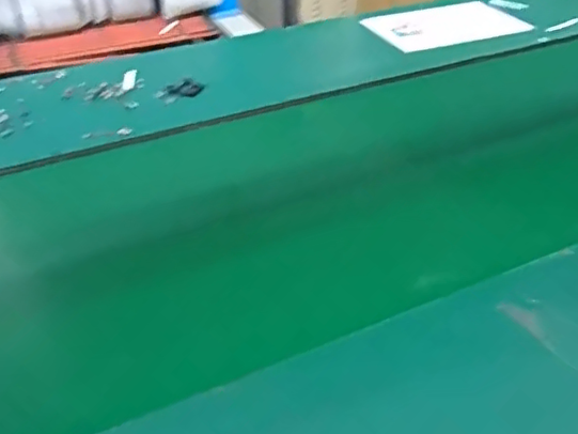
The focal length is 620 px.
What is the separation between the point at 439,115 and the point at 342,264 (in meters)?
0.350

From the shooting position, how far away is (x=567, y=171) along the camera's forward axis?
945 millimetres

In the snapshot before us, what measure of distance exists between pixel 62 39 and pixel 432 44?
0.958 m

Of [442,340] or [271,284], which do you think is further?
[271,284]

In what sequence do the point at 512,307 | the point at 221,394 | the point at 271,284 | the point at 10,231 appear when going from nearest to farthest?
the point at 221,394 → the point at 512,307 → the point at 10,231 → the point at 271,284

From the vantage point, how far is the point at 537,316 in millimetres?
636

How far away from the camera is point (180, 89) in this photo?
1.145 meters

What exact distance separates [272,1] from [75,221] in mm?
1893

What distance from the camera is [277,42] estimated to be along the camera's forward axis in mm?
1347

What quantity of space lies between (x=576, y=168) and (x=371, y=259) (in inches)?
13.77

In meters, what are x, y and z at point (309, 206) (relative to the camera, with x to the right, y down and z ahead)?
(0.033, -0.013, 0.912)

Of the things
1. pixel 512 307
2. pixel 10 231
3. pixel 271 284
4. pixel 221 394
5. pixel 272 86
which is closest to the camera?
pixel 221 394

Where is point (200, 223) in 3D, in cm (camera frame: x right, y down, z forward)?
(-12.0, 1.1, 86.2)

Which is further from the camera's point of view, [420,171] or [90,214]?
[420,171]

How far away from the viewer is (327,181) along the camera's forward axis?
922 mm

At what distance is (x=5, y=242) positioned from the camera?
0.814 m

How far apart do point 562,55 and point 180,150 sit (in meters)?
0.814

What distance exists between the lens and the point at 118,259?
827 mm

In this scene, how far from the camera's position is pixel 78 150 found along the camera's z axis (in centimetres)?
100.0

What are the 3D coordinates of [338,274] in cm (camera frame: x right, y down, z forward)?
(8.0, 9.1, 96.0)

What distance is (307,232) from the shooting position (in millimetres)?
927

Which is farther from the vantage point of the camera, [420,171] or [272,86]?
[272,86]

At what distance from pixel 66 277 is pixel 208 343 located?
22.8 centimetres
